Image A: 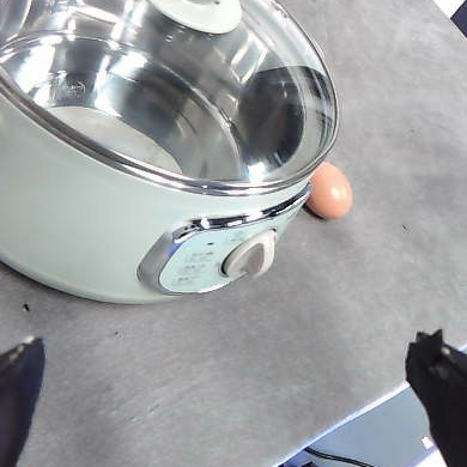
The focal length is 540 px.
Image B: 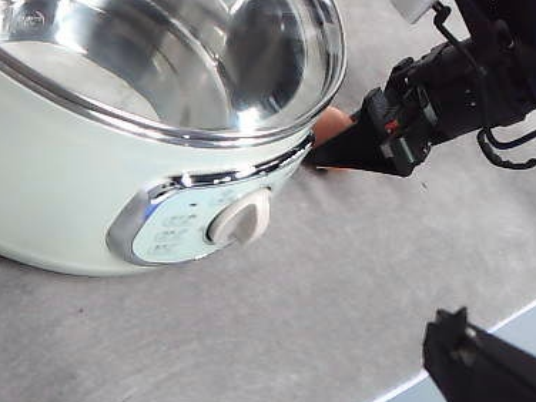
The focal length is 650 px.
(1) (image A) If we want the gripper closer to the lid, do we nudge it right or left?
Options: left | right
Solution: left
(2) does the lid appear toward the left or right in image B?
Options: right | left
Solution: left
